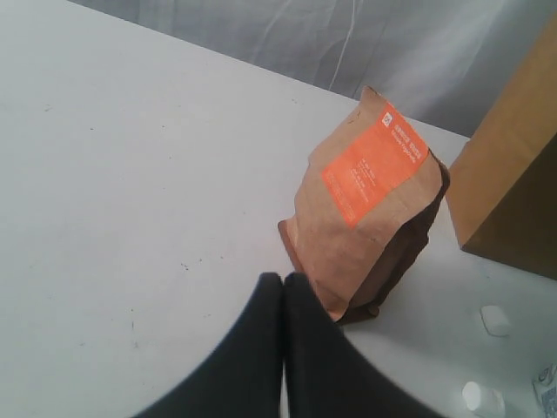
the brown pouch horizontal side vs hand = right
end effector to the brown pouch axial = 8 inches
